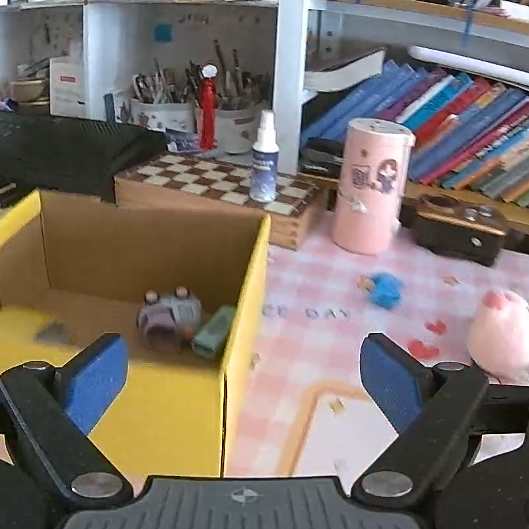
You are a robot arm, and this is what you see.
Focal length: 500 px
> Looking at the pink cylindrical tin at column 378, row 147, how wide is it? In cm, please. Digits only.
8.2
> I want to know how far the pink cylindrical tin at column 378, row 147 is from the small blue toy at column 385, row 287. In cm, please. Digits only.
16.9
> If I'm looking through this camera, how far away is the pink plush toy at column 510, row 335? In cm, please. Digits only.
38.9
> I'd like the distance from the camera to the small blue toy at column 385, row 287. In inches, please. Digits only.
20.6
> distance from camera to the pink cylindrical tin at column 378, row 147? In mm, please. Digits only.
574
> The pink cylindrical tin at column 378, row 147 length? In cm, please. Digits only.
17.2
